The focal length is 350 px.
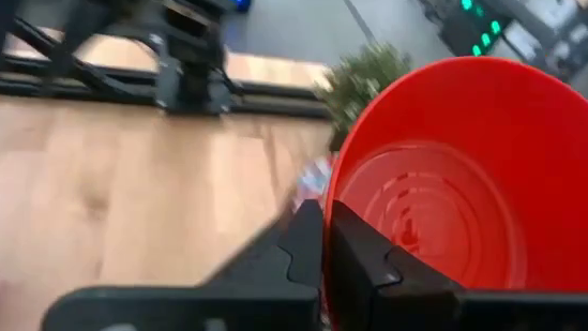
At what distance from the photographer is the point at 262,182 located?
1.915 feet

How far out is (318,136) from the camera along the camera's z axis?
0.703 m

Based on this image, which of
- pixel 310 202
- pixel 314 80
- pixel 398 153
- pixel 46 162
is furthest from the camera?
pixel 314 80

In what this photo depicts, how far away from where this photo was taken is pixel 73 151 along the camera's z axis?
1.669 feet

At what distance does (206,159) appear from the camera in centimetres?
57.9

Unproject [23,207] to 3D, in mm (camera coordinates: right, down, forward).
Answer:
(-346, 53, 434)

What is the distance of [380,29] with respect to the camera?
120.23 inches

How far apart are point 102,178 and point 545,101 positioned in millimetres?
518

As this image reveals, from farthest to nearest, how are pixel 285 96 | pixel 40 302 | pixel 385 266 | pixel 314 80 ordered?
pixel 314 80, pixel 285 96, pixel 40 302, pixel 385 266

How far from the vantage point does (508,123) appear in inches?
6.02

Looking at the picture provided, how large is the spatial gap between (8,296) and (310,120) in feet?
1.801

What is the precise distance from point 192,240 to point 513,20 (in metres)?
3.395

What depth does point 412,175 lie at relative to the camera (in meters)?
0.156

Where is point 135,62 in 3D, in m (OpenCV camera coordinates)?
(-0.305, -0.198, 0.662)

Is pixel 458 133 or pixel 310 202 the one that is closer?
pixel 310 202

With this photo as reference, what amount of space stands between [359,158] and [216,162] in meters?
0.462

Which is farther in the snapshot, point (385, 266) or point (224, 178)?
point (224, 178)

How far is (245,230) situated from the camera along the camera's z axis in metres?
0.515

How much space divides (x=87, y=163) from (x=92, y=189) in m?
0.047

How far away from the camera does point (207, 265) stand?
46.4 centimetres

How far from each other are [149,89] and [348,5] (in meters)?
3.060

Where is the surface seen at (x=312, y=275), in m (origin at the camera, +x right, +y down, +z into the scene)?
(0.003, 0.019, 0.062)

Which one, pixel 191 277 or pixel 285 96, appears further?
pixel 285 96
